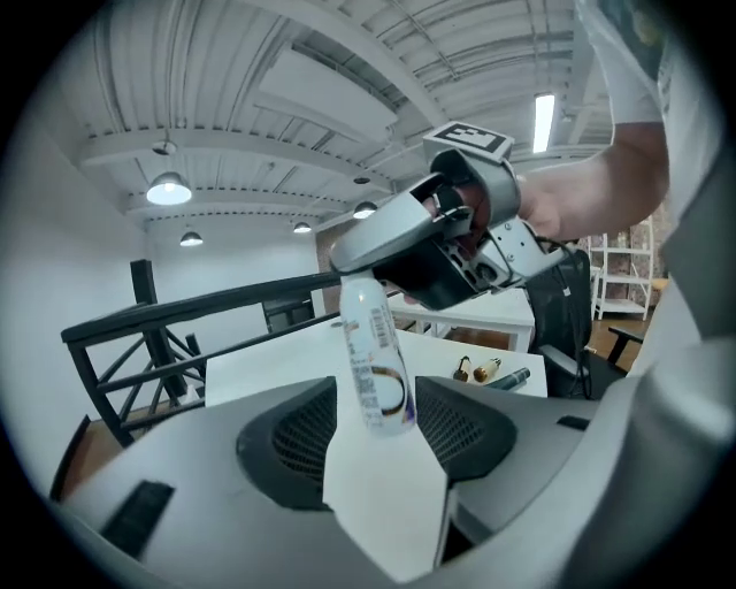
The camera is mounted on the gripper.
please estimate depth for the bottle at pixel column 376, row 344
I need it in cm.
Looks like 12.1 centimeters.
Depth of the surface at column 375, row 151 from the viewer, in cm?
268.8 centimeters from the camera.
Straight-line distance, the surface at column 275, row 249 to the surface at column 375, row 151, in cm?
Just about 442.2 centimeters.
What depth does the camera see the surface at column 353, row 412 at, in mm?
274 millimeters or so.
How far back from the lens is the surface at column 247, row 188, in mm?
Close to 3121 millimeters.
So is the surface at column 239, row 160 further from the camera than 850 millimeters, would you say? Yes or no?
yes
